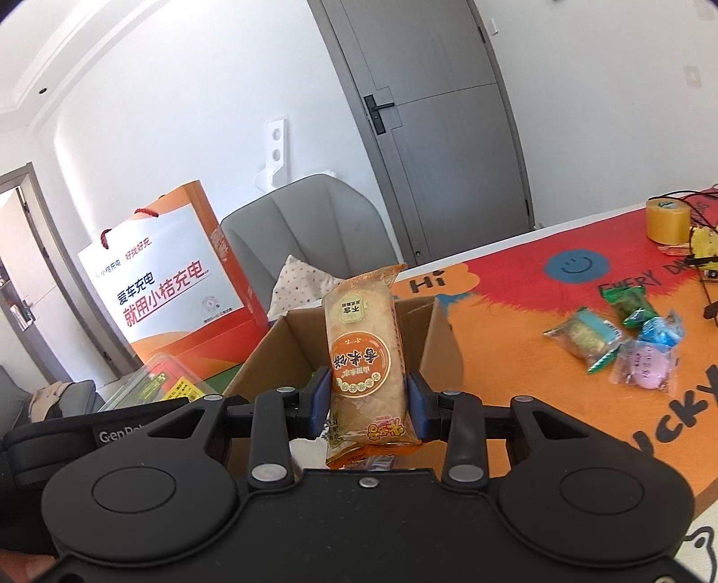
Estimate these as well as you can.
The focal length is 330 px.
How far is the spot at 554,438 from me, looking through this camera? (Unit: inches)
Approximately 2.9 inches.
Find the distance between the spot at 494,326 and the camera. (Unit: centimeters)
Roughly 36.2 centimeters from the viewpoint.
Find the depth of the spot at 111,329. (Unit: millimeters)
It's about 2199 millimeters away.
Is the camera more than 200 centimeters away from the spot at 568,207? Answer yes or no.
no
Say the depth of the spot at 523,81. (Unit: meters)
Maybe 1.301 meters.
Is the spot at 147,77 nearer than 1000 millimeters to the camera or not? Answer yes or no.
no
